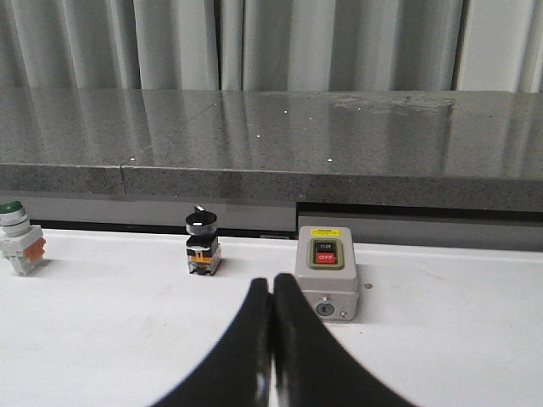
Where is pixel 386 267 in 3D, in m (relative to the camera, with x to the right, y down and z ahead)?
(0.134, 0.084, 0.478)

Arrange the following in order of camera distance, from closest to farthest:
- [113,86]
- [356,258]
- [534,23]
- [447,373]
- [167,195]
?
[447,373]
[356,258]
[167,195]
[534,23]
[113,86]

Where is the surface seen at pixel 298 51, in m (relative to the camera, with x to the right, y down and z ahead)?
(0.077, -0.373, 1.099)

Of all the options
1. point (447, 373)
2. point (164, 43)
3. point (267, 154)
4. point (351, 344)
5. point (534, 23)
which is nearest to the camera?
point (447, 373)

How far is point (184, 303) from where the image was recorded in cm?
42.6

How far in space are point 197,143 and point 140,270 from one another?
8.61 inches

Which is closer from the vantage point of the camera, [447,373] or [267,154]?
[447,373]

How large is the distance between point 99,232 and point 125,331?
0.707 ft

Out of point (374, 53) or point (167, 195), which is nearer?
point (167, 195)

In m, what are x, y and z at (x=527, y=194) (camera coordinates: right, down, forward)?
(0.288, 0.001, 0.469)

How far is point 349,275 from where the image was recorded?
378 mm

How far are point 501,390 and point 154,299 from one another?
317 mm

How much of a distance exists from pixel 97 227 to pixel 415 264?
1.379 ft

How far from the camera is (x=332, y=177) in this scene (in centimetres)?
49.5

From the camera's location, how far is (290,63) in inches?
44.04

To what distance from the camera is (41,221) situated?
595 millimetres

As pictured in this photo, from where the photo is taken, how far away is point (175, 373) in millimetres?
343

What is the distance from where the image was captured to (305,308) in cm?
9.2

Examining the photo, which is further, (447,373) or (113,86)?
(113,86)

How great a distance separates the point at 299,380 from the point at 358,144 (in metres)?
0.567

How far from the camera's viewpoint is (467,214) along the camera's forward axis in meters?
0.505

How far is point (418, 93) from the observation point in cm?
100.7

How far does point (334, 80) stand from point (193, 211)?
692 mm
